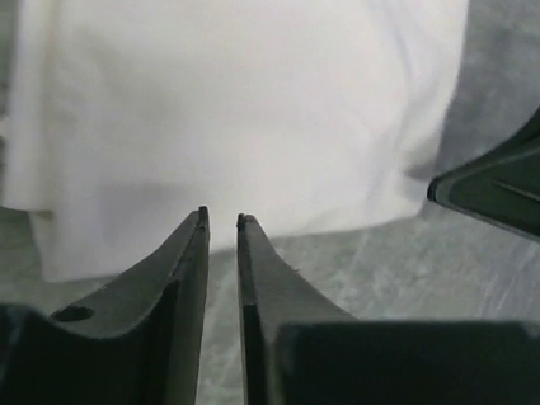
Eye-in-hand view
Prompt: From the tips of the fingers, how far is it to the cloth at (x=239, y=33) in meters? Digits only.
Response: 0.11

